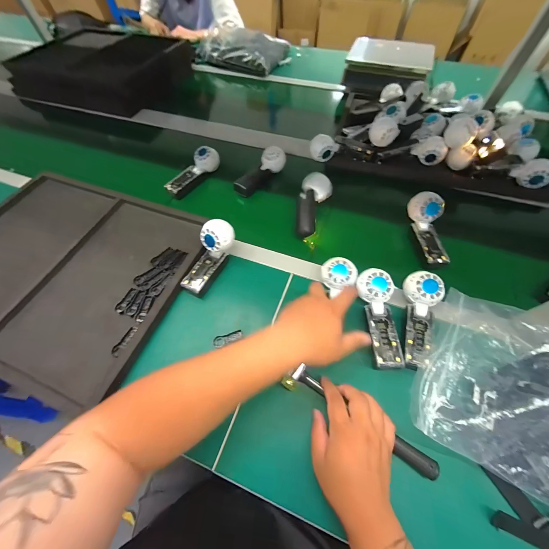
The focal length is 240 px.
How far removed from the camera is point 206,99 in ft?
4.74

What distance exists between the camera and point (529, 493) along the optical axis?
1.033ft

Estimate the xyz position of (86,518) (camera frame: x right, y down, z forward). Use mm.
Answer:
(-154, 201, 197)

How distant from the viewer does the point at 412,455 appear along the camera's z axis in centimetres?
34.5

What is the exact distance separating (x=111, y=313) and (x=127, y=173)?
153.7 centimetres

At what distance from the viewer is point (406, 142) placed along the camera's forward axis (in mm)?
627

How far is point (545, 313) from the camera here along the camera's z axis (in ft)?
1.24

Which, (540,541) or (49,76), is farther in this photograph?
(49,76)

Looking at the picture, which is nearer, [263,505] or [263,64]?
[263,505]

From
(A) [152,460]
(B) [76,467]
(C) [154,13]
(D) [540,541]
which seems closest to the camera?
(B) [76,467]

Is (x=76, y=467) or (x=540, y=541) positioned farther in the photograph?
(x=540, y=541)

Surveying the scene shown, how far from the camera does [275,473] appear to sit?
344 mm

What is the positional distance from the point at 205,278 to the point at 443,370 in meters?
0.42

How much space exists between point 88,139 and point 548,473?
1997 mm

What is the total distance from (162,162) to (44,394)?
1599 millimetres

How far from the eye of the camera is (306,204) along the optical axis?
552mm

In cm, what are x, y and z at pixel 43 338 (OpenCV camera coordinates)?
(-43.1, 12.0, 44.8)

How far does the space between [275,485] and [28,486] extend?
0.28 m

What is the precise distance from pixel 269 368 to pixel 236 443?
0.16 m

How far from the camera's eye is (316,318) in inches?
13.68

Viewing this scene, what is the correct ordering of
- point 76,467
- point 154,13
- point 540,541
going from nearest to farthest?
1. point 76,467
2. point 540,541
3. point 154,13

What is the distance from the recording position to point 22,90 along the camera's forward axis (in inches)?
37.97

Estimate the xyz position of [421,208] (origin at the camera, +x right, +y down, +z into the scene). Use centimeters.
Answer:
(31.0, -13.9, 50.5)
